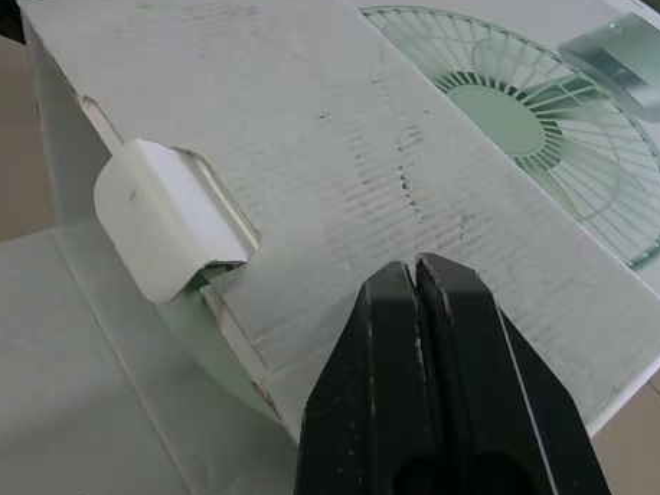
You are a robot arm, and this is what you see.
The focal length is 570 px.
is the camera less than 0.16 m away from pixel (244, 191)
Yes.

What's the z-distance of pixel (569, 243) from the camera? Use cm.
12.5 cm.

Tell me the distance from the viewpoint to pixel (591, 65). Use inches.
7.0 in.

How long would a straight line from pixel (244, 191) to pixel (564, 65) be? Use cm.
12.1 cm.

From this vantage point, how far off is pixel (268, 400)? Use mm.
92 mm.

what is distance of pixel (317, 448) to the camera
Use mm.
63 mm.

